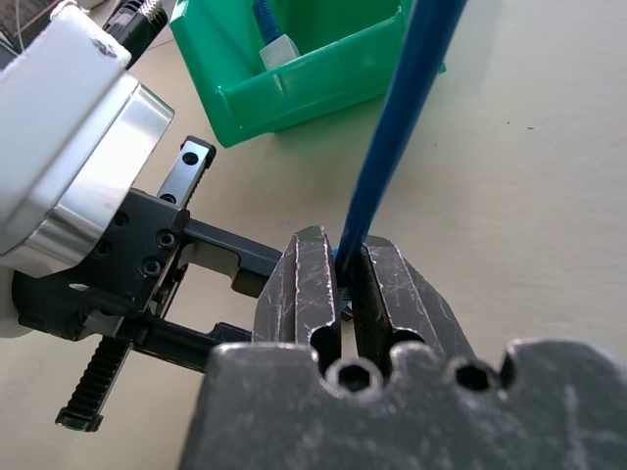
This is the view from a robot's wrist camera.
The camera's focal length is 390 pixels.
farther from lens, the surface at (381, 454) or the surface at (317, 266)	the surface at (317, 266)
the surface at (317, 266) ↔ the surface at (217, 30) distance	7 inches
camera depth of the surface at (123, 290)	4 inches
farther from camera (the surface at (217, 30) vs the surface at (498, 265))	the surface at (217, 30)
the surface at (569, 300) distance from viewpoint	5 inches
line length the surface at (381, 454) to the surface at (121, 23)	5 inches
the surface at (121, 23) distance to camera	5 inches
